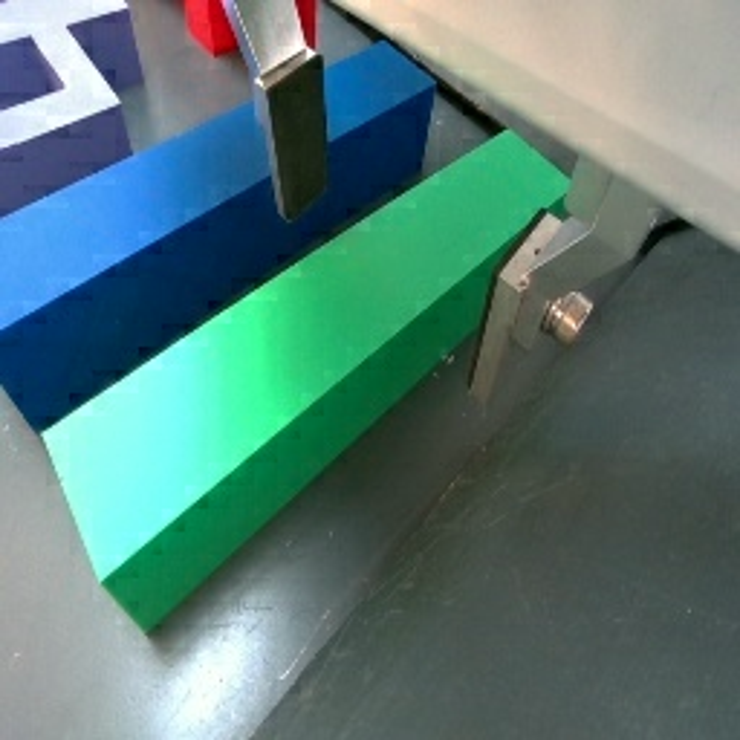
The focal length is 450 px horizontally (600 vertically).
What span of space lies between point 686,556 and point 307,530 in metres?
0.10

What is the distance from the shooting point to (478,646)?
4.02 inches

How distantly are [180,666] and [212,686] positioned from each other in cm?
1.0

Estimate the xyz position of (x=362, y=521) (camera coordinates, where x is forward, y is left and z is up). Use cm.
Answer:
(15.2, 0.0, -3.9)

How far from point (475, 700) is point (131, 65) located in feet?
0.94

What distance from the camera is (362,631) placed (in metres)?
0.12

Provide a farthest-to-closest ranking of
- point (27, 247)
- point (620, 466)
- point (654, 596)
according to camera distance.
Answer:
point (27, 247)
point (620, 466)
point (654, 596)

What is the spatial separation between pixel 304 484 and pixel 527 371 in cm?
9.9

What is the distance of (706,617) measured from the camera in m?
0.08

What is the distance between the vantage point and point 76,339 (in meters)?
0.15

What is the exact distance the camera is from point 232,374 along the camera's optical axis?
13.0 cm

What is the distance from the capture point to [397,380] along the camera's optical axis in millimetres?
164

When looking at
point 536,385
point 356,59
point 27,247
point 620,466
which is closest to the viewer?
point 620,466

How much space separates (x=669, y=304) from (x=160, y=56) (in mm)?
291

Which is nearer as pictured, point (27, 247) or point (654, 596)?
point (654, 596)

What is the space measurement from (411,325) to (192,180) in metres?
0.09

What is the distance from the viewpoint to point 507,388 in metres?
0.18

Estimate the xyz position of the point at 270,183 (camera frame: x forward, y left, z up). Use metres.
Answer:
(0.175, 0.035, 0.054)

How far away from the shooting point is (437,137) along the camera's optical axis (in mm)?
261

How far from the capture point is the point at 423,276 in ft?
0.51

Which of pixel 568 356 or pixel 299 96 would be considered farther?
pixel 568 356

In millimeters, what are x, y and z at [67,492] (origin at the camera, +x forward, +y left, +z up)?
(110, 72, -23)

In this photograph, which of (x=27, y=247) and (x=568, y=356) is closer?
(x=27, y=247)
